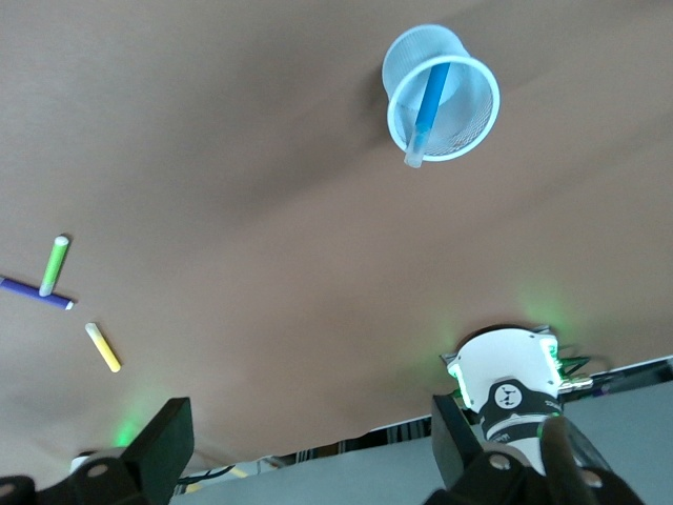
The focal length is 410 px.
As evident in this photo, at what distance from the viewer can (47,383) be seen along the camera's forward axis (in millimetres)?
807

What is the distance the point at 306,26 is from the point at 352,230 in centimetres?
24.8

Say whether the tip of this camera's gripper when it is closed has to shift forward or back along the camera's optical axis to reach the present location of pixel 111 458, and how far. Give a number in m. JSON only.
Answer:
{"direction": "back", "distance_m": 0.056}

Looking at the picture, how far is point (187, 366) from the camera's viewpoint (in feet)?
2.50

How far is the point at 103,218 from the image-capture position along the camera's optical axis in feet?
1.73

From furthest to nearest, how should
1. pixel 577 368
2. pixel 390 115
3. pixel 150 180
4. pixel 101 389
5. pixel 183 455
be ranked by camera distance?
pixel 101 389 > pixel 577 368 > pixel 150 180 > pixel 390 115 > pixel 183 455

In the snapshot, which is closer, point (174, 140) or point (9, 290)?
point (174, 140)

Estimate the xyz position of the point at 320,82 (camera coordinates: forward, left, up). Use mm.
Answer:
(410, 19, 174)

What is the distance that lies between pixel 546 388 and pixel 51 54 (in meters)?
0.75

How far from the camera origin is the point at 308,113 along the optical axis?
1.417 ft

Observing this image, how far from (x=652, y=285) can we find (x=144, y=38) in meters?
0.73

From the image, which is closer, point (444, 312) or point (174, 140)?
point (174, 140)

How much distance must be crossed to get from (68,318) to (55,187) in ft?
0.89

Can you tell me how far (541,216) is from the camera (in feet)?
1.70

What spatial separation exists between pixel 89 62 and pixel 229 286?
0.33 m

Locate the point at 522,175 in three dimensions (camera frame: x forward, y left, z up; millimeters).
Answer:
(480, -217, 94)

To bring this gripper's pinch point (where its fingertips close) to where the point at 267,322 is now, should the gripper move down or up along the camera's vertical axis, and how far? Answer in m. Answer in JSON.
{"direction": "down", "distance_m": 0.052}

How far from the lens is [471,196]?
1.641 ft

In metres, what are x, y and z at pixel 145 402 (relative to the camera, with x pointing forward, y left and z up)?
(0.857, 0.410, -0.315)

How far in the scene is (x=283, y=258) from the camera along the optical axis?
57.2cm

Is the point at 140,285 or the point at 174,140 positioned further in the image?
the point at 140,285

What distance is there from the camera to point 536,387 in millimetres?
604

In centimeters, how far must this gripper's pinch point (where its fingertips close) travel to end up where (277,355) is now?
58.9

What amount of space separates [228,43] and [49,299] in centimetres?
49.1

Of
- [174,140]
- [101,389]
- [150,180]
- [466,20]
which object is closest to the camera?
[466,20]

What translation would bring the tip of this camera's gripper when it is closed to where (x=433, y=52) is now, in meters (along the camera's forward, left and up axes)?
(0.160, -0.087, 0.221)

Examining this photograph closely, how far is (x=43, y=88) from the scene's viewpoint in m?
0.42
